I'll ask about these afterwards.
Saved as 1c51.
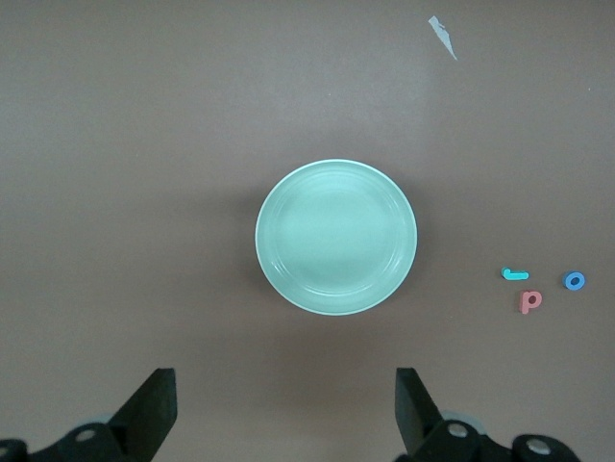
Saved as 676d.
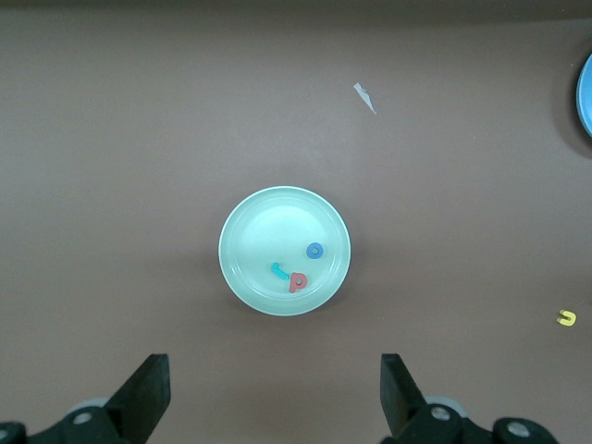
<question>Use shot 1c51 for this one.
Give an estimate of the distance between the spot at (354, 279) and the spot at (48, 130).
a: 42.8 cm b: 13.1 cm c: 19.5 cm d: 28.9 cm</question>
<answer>a</answer>
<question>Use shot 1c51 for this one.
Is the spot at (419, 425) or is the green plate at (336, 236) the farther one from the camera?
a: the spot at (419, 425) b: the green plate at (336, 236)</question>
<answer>b</answer>
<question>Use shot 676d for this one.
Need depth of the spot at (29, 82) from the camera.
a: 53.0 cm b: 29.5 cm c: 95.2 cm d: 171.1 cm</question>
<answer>a</answer>
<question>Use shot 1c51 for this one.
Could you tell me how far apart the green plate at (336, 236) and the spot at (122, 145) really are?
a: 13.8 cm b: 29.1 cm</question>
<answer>b</answer>
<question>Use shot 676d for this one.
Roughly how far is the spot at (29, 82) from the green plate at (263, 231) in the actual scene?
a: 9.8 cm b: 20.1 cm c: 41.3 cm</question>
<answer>c</answer>
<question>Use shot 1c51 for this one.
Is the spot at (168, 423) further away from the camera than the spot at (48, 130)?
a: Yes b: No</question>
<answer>b</answer>
